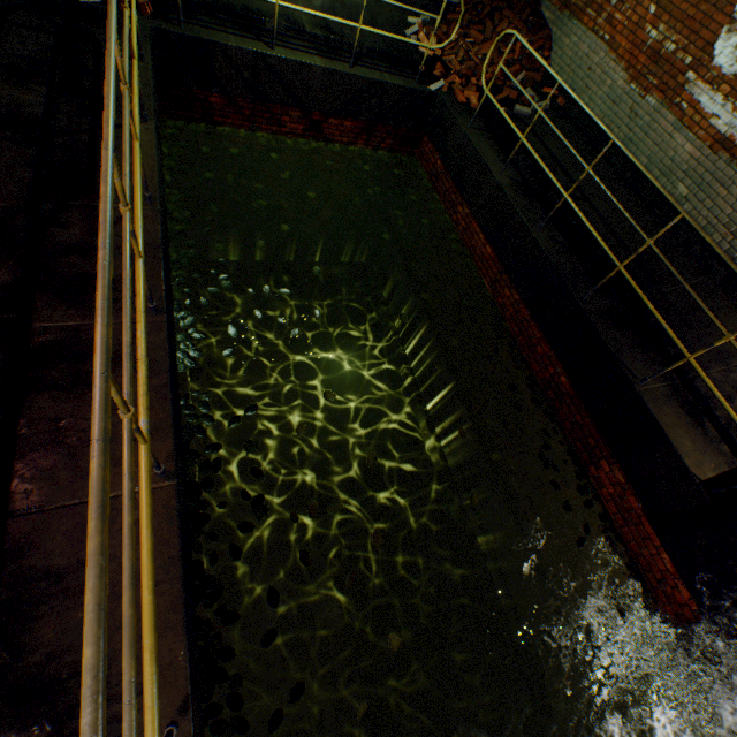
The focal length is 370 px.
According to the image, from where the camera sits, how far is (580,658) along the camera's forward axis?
5500 millimetres

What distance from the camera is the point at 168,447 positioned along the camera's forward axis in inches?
93.9

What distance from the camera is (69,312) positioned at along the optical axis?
8.62 ft

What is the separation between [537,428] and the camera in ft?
18.3

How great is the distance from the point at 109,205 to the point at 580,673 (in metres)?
7.86

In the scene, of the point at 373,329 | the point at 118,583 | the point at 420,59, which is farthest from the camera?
the point at 373,329

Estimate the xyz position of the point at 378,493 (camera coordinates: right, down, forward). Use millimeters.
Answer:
(206, 2626, 7746)

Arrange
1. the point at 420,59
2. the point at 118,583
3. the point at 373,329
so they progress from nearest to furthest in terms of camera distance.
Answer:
1. the point at 118,583
2. the point at 420,59
3. the point at 373,329

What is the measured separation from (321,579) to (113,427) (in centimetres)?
563

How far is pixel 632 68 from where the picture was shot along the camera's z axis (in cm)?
591

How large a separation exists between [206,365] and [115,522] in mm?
5785

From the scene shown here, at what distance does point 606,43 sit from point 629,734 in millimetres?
10487

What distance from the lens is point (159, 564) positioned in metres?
2.07

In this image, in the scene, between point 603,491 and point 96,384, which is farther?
point 603,491

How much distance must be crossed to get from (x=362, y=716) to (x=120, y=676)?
2.07m

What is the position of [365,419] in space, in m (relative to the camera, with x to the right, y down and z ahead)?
(-0.07, 1.17, 8.45)

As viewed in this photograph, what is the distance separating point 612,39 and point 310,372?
8.25 meters

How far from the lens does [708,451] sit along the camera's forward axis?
4.00 m

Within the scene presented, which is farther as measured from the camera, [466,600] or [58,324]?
[466,600]

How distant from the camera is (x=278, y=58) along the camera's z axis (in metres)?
5.56

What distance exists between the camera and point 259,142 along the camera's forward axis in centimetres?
633

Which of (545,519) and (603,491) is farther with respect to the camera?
(545,519)

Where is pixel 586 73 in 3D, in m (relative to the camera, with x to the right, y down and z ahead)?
(3.90, -5.28, 6.58)
